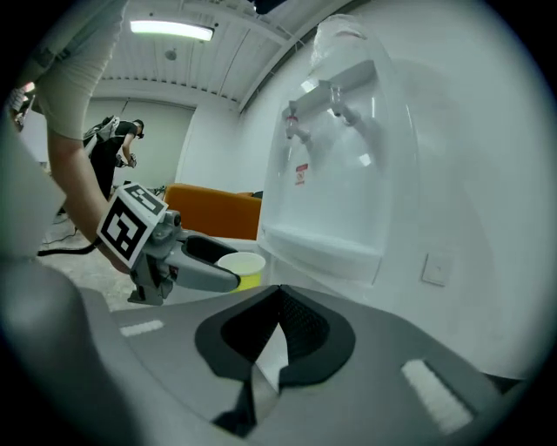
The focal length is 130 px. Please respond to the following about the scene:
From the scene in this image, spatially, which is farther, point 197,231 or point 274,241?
point 197,231

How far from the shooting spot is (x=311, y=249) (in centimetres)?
17.9

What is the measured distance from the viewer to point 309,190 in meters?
0.242

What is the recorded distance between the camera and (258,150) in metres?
1.438

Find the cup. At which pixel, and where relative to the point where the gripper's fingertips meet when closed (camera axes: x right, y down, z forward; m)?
(244, 265), offset (-0.047, 0.012, 0.080)

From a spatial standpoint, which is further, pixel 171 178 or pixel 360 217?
pixel 171 178

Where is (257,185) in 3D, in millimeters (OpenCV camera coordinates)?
(-249, -385, 1354)

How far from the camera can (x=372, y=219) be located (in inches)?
5.76

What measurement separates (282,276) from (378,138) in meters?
0.323

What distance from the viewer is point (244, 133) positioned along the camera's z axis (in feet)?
6.760

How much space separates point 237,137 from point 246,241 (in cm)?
301.0

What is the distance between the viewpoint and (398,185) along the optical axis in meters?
0.117

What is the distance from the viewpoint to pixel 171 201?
447 millimetres

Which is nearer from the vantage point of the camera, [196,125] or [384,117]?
[384,117]

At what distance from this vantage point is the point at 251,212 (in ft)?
2.111

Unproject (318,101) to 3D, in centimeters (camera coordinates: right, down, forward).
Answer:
(8.0, -25.6, 21.7)

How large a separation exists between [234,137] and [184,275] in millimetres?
3151

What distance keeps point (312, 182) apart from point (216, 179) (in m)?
2.678
